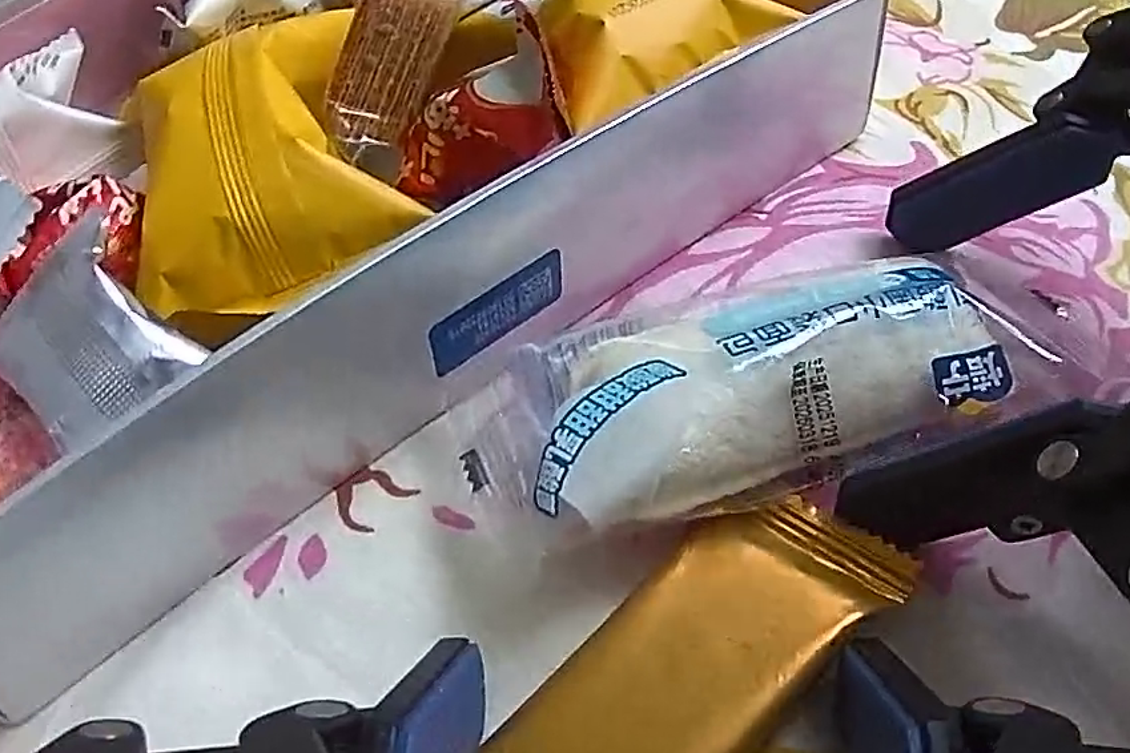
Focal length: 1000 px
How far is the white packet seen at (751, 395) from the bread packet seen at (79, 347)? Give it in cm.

About 11.7 cm.

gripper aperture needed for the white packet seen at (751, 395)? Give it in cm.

About 3.6 cm.

